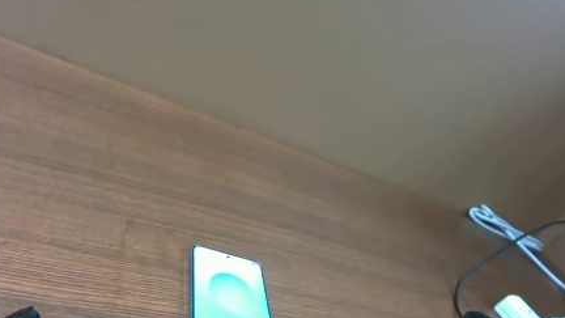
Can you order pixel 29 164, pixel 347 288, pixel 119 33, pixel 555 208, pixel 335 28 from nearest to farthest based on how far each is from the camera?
pixel 29 164 < pixel 347 288 < pixel 119 33 < pixel 335 28 < pixel 555 208

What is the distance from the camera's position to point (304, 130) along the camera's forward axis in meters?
0.699

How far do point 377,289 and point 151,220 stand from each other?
0.266 m

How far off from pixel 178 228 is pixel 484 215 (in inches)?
28.76

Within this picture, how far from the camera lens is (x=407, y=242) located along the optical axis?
632mm

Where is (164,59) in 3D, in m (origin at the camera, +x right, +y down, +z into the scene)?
(-0.162, -0.135, 0.576)

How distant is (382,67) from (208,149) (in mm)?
308

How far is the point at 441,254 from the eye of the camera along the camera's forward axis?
664 millimetres

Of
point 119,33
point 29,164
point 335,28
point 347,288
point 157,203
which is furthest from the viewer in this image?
point 335,28

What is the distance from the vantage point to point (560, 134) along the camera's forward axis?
85.0 cm

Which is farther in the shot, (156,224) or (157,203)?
(157,203)

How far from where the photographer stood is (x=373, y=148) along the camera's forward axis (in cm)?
75.8

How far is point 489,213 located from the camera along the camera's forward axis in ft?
2.978

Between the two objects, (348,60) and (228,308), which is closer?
(228,308)

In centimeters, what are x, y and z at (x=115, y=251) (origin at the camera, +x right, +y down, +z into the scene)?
(-13.1, 7.3, 32.3)

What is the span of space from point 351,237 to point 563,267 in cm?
65.3

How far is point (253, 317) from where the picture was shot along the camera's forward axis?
332 millimetres

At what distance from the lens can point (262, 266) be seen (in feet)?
1.332

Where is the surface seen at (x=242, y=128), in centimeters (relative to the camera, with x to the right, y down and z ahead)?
(-6.3, -4.6, 65.7)

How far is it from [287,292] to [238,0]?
1.235ft

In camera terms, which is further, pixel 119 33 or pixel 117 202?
pixel 119 33

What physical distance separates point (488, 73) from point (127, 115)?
1.898 ft

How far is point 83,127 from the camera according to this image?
1.436ft
